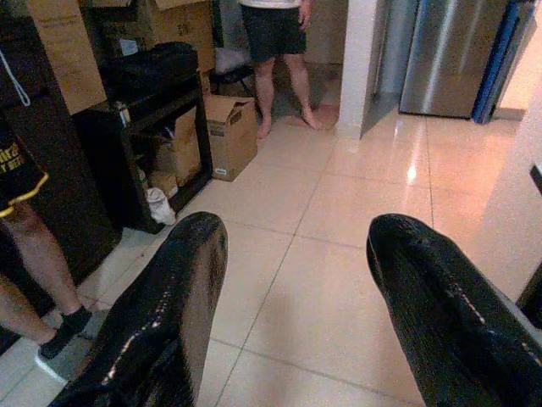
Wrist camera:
**Question:** depth from camera for the spot at pixel x=20, y=74
A rough figure will do.
**Answer:** 85 centimetres

**Question:** Find the depth of the spot at pixel x=334, y=347. A rough figure will do.
**Answer:** 95 centimetres

**Question:** Pick the farther one: the spot at pixel x=187, y=171 or the spot at pixel x=440, y=277.
**Answer:** the spot at pixel x=187, y=171

